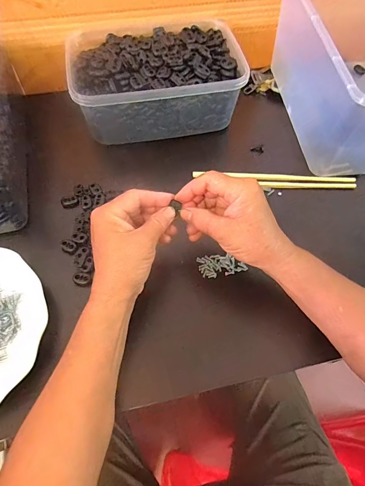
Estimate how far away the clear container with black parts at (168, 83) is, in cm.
47.7
